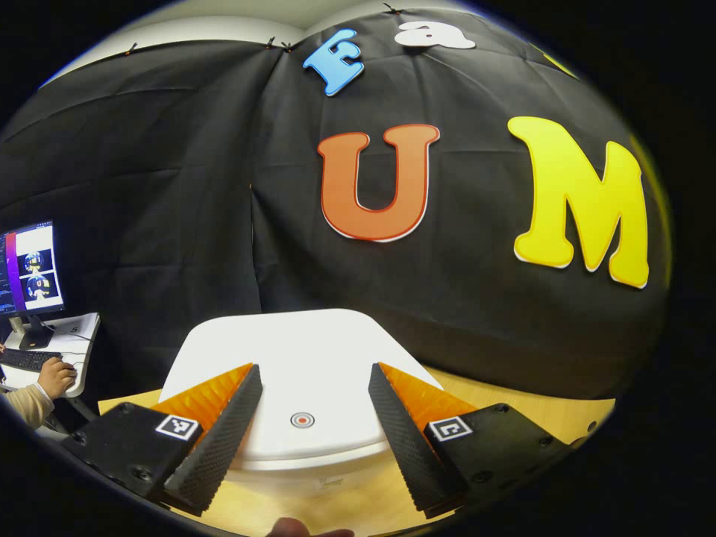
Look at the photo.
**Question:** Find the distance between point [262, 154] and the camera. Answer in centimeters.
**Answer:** 63.9cm

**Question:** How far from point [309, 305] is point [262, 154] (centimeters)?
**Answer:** 56.4cm

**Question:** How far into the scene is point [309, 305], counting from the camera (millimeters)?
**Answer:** 662mm

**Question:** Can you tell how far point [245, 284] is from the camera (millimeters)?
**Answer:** 739mm

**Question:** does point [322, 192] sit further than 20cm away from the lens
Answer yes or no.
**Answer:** Yes

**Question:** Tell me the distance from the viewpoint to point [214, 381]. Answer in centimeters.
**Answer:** 10.4cm

